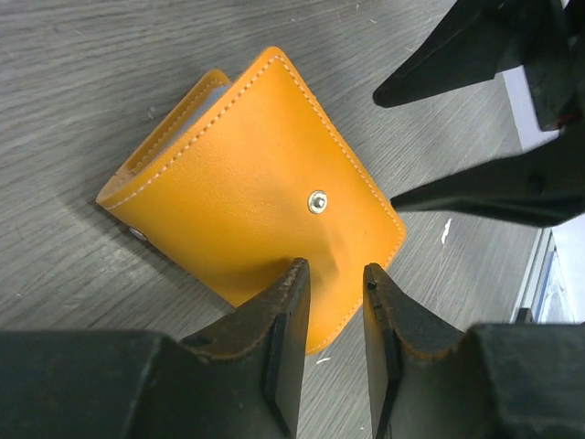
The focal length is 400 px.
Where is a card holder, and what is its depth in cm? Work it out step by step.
Position in the image: (245, 191)
Endpoints: (204, 282), (329, 121)
Size in the image = √((329 - 204)² + (282 - 121)²) = 204 px
Actual size ≈ 7.1 cm
Depth = focal length · actual size / size in the image = 400 · 7.1 / 204 = 13.9 cm
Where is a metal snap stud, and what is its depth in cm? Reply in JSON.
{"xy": [317, 198], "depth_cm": 14.4}
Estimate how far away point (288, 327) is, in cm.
8.8
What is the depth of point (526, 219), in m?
0.189
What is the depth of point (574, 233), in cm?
60.3
